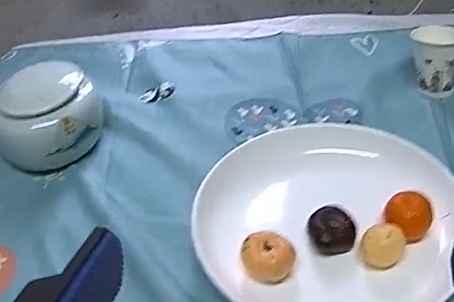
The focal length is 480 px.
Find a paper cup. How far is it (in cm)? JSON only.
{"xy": [437, 44], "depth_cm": 56.9}
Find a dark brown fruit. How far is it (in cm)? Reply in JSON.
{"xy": [330, 228], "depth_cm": 39.5}
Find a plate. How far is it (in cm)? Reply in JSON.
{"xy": [270, 183], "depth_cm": 46.8}
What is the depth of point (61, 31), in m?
1.148
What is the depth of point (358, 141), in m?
0.499
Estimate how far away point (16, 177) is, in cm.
46.6
